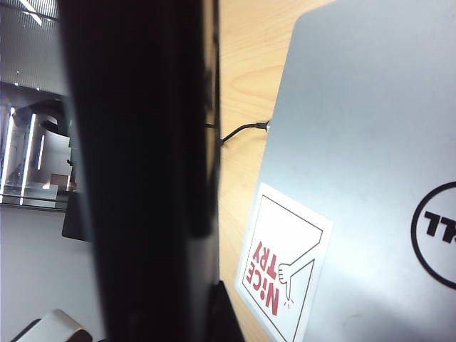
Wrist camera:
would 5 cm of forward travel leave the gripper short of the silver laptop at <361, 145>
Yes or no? Yes.
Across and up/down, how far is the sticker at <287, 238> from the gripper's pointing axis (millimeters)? right 44; down 71
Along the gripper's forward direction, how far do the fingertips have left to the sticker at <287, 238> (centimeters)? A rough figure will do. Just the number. 10
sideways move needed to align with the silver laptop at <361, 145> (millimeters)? right 75
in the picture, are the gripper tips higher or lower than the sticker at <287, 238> Lower.
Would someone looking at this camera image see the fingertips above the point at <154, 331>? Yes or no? Yes.
